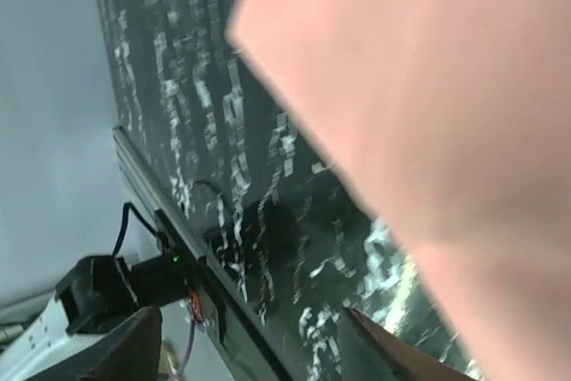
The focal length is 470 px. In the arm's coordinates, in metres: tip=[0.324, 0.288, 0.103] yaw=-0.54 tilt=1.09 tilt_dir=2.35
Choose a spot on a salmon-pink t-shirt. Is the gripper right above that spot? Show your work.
Salmon-pink t-shirt: at (442, 118)
Where the gripper would land: (467, 231)
Error right in the image ≈ 0.009 m (measured parallel to the ground, though from here the point appears left of the landing spot)
Error up in the image ≈ 0.057 m
Image right, in the arm's axes = (cos(yaw), sin(yaw)) = (cos(-0.54), sin(-0.54)) = (0.858, -0.514)
Image up, in the arm's axes = (-sin(yaw), cos(yaw)) = (0.514, 0.858)
Move = error right × image right + error up × image up = 0.009 × (0.858, -0.514) + 0.057 × (0.514, 0.858) = (0.037, 0.044) m
Goal = tip + move = (0.324, 0.288) + (0.037, 0.044) = (0.361, 0.332) m
Distance to move = √(0.037² + 0.044²) = 0.057 m
Lined up (within 0.02 m)? 0.057 ≥ 0.02, so no
